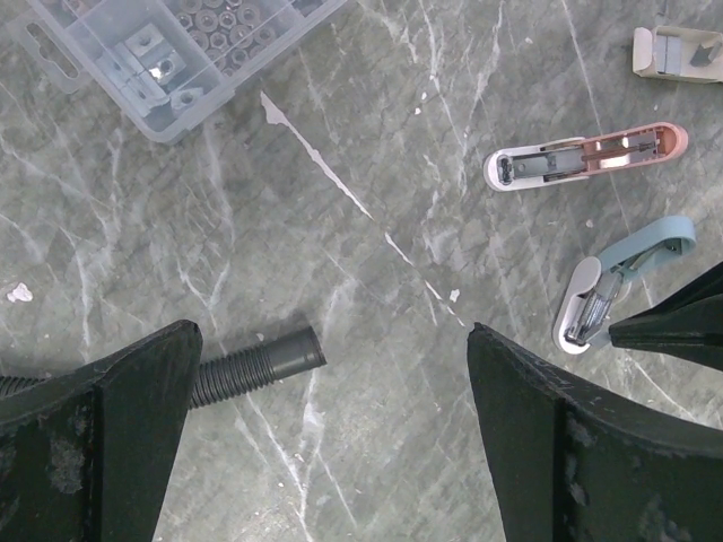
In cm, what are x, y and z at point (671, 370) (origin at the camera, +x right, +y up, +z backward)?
(23.1, -7.5, -36.5)

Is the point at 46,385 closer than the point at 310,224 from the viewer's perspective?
Yes

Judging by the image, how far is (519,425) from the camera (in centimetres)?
10.4

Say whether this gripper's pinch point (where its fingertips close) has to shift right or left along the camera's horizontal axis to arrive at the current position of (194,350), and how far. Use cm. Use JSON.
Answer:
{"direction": "left", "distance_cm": 4.0}

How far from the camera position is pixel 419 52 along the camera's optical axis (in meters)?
0.313

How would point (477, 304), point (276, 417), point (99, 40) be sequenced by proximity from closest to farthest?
point (99, 40) < point (276, 417) < point (477, 304)

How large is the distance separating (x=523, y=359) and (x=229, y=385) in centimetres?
20.2

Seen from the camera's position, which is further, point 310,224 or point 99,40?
point 310,224

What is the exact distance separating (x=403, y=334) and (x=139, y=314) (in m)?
0.163

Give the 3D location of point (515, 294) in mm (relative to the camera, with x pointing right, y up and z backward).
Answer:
(105, -16, -335)

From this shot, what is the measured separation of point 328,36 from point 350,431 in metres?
0.249

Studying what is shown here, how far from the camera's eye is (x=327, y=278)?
307 millimetres

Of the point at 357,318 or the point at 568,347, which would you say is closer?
the point at 357,318

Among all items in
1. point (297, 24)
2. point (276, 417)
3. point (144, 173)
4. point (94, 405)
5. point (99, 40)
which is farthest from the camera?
point (276, 417)

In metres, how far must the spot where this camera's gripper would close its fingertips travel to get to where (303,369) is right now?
0.144

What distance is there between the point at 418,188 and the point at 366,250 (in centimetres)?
5.3

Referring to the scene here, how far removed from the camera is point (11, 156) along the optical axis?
26.5cm

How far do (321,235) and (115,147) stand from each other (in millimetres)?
129

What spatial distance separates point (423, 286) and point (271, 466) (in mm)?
150

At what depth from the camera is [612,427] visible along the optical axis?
73 millimetres

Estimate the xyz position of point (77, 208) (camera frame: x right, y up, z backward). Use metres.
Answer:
(-0.162, 0.036, -0.273)

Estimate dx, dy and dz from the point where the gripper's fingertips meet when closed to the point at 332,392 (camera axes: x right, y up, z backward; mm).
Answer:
(-9, -59, -162)

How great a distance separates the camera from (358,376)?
1.030 ft

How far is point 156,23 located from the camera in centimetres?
24.3

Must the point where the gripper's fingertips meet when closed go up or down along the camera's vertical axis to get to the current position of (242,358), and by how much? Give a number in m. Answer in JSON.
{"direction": "down", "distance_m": 0.032}

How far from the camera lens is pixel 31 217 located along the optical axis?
0.268 m

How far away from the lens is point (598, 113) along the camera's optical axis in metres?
0.343
